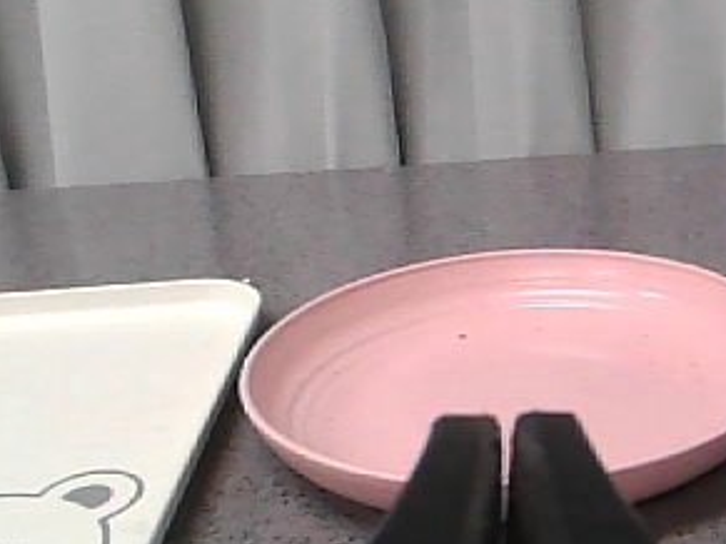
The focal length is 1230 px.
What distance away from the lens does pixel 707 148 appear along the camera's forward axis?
31.29 inches

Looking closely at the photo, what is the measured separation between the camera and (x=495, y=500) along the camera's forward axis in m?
0.099

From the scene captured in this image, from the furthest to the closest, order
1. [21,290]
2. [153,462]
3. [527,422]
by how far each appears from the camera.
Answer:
[21,290], [153,462], [527,422]

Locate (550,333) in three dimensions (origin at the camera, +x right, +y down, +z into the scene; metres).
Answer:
(0.078, 0.026, 0.513)

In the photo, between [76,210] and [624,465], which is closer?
[624,465]

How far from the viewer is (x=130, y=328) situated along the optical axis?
57.4 cm

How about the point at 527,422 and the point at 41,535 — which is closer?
the point at 527,422

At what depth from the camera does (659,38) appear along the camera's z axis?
0.795 meters

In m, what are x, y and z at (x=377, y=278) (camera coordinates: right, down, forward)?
(0.007, 0.003, 0.535)

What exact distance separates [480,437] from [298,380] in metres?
0.372

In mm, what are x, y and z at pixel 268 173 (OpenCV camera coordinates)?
(-63, -66, 844)

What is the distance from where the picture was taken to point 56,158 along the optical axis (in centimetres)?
85.0

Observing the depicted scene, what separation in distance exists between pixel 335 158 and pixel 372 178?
40 mm

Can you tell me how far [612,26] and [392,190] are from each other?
18.5cm

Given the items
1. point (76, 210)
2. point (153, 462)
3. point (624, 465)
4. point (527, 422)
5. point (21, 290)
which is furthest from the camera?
point (76, 210)

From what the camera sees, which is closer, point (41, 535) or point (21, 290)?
point (41, 535)

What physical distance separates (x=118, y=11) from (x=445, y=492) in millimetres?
745

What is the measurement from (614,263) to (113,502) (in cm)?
22.9

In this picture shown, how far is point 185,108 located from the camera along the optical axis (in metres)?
0.826

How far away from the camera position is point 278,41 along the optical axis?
82.0 centimetres

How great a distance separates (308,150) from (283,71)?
5.6 cm

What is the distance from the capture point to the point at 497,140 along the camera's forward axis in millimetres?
822

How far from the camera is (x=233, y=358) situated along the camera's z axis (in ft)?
1.655
